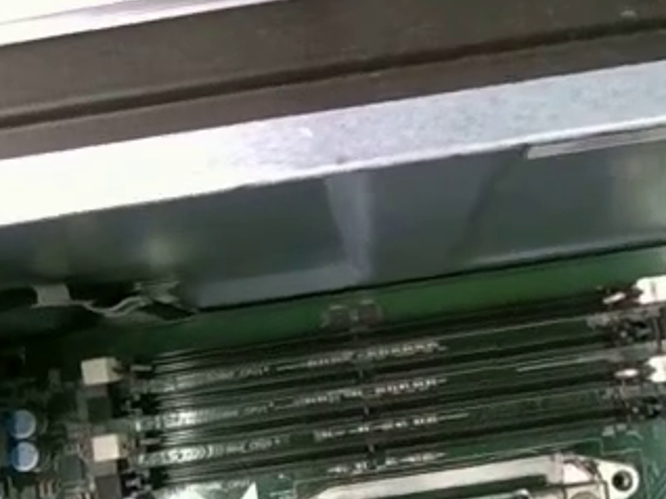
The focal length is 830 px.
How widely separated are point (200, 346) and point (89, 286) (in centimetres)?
4.3

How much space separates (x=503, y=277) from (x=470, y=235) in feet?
0.15

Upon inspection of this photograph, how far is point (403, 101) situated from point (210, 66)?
2.0 cm

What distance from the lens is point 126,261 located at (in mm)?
175

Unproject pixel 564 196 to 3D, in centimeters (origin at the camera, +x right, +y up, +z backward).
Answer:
(4.6, 1.0, -16.5)

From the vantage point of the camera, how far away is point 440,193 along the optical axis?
0.15 meters

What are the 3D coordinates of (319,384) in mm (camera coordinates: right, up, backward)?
(-4, -38, -228)

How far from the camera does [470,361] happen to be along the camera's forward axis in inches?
8.94

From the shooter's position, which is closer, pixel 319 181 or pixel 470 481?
pixel 319 181

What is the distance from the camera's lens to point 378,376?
0.23m

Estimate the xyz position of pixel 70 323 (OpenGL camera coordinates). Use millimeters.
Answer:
(-72, -21, -230)

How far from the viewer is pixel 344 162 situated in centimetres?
8.7

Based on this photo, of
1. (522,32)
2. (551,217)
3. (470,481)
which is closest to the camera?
(522,32)

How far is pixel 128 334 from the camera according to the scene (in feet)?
0.77

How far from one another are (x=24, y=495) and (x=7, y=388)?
31 millimetres

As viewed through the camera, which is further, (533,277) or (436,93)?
(533,277)

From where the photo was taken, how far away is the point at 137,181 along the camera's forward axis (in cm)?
8.8

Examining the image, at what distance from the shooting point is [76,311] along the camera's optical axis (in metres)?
0.22

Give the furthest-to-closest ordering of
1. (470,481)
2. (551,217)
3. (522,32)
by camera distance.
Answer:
(470,481) > (551,217) > (522,32)

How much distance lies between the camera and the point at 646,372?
8.39 inches

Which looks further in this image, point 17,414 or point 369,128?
point 17,414

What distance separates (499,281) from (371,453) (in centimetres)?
5.9
